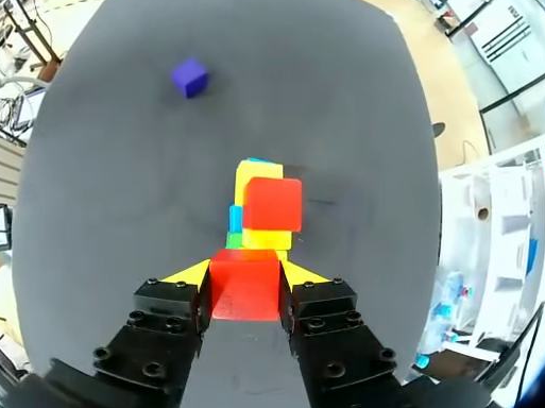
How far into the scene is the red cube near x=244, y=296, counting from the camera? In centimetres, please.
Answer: 9 cm
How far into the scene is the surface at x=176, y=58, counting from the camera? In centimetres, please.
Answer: 23 cm
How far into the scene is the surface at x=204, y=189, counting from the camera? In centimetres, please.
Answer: 23 cm
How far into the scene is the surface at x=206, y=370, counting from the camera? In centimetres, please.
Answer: 21 cm
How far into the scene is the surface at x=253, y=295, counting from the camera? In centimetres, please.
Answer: 9 cm
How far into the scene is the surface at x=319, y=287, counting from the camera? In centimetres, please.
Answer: 8 cm
